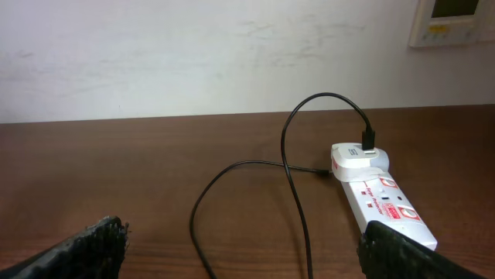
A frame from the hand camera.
How far does the TCP still need to travel forward to reach the level of the white adapter? In cm, please.
17.2 cm or so.
From the wrist camera view, is the white adapter on the gripper's left side? Return a boolean.
False
